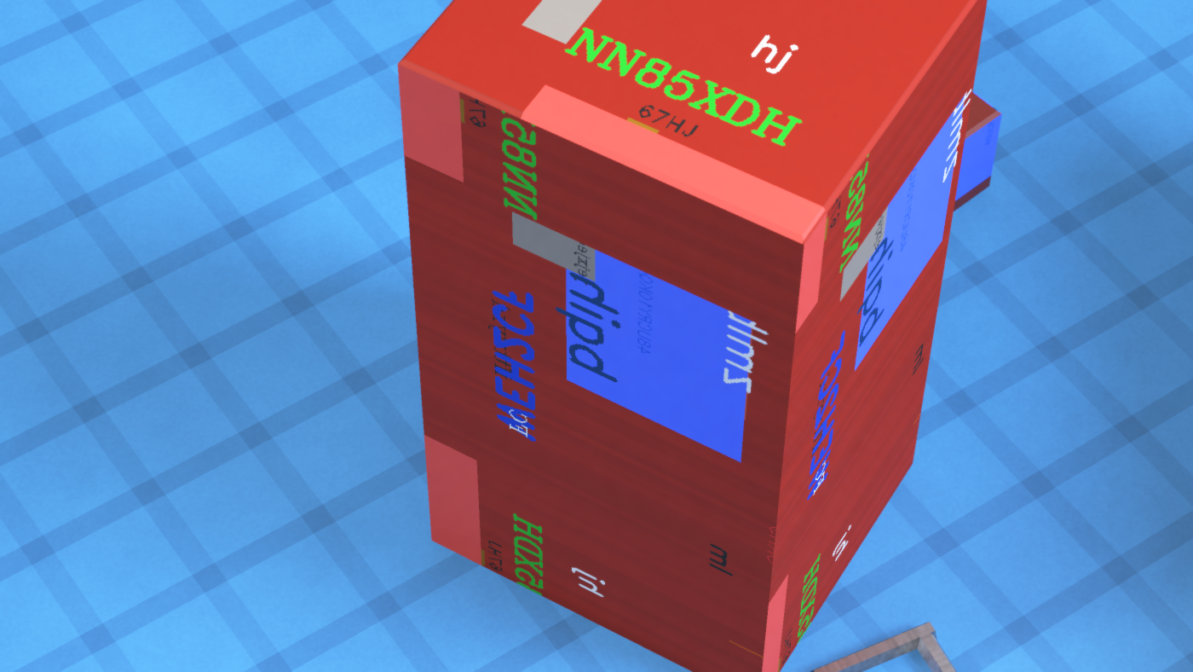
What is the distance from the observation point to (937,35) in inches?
17.19

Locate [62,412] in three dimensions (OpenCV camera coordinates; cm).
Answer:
(-10.4, 1.5, 55.5)

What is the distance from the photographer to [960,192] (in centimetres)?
58.3

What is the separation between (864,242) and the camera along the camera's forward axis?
0.443 m

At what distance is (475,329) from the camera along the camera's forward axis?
0.475 m

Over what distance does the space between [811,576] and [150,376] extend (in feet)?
0.462

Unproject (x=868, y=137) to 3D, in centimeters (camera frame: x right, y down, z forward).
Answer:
(4.1, -3.0, 42.4)

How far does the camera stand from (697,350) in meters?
0.445

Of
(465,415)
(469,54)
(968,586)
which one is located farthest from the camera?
(968,586)

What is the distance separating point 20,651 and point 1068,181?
9.22 inches

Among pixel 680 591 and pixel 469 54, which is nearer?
pixel 469 54

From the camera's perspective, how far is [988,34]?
0.619 metres

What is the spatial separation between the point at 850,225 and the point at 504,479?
0.333 ft

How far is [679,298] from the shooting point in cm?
43.8

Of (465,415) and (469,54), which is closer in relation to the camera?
(469,54)

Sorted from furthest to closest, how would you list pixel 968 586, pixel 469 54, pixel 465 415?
1. pixel 968 586
2. pixel 465 415
3. pixel 469 54

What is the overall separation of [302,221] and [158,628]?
100mm

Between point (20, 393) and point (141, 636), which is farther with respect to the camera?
point (20, 393)

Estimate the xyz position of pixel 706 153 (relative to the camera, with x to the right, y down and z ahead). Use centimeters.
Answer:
(1.6, -2.7, 42.1)

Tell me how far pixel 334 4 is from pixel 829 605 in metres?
0.185

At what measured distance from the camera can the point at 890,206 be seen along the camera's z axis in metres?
0.448

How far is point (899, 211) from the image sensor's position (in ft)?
1.490

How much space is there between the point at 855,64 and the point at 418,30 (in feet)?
0.667
